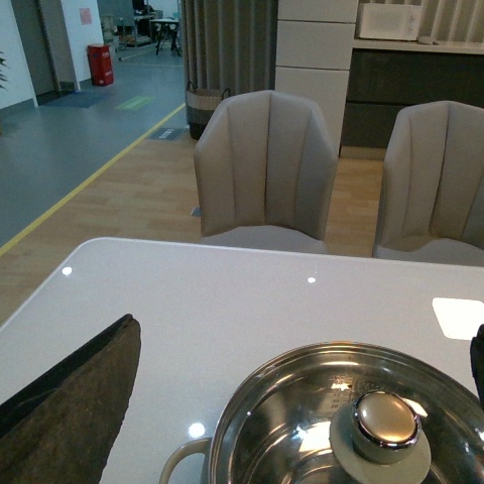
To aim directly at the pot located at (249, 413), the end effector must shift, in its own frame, down.
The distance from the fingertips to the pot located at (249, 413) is 26.5cm.
